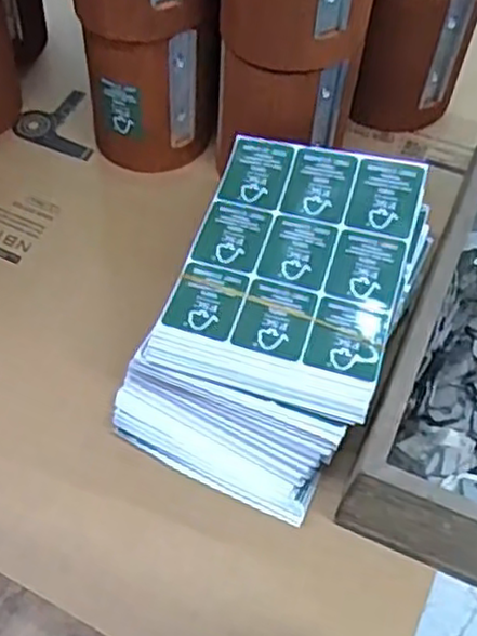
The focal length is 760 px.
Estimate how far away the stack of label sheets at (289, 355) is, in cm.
39.5
